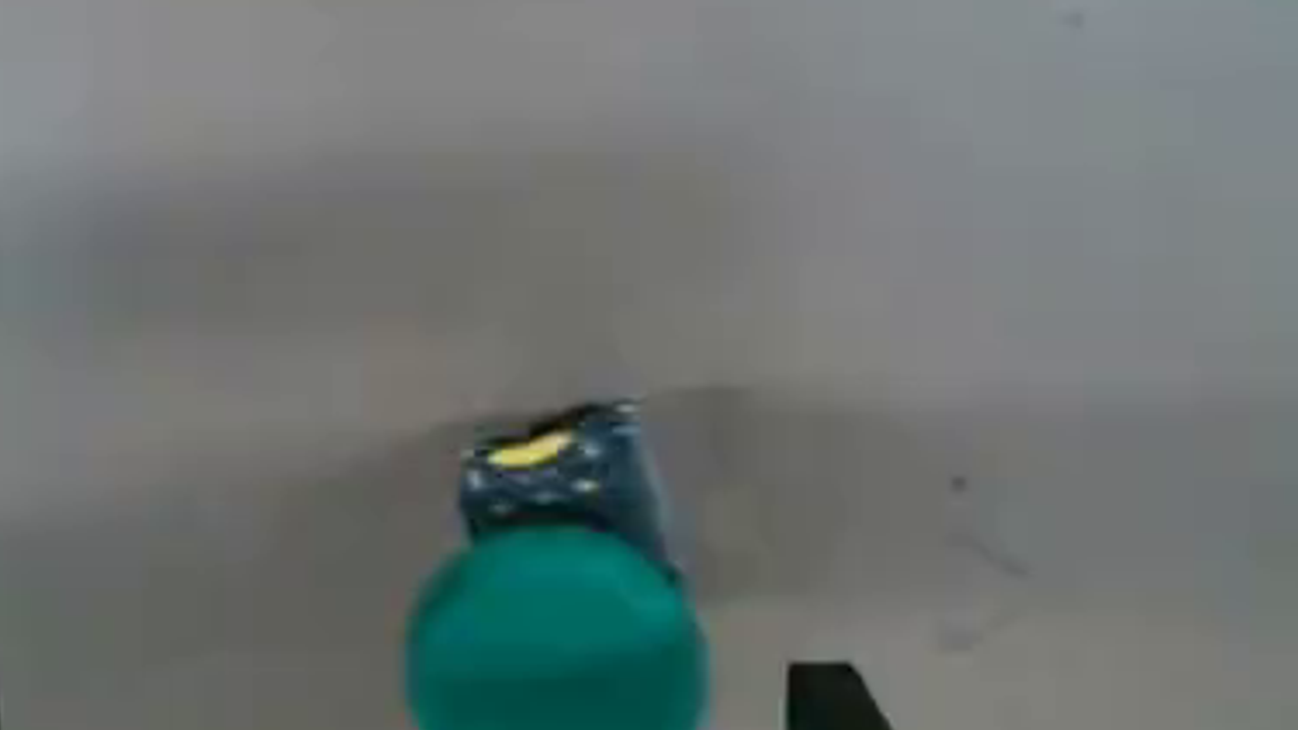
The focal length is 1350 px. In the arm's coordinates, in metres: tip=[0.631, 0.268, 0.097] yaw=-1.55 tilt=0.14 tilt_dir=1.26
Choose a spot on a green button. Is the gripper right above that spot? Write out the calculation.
Green button: pixel (555, 648)
Going straight down, the gripper lands at: (430, 621)
Error right in the image ~ 0.016 m
Error up in the image ~ -0.003 m
Image right, in the arm's axes = (cos(yaw), sin(yaw)) = (cos(-1.55), sin(-1.55)) = (0.021, -1.000)
Image up, in the arm's axes = (-sin(yaw), cos(yaw)) = (1.000, 0.021)
Move = error right * image right + error up * image up = 0.016 * (0.021, -1.000) + (-0.003) * (1.000, 0.021) = (-0.003, -0.016) m
New position = tip + move = (0.631, 0.268) + (-0.003, -0.016) = (0.628, 0.252) m
Distance to move = sqrt((-0.003)**2 + (-0.016)**2) = 0.016 m
Lined up (within 0.02 m)? 0.016 < 0.02, so yes
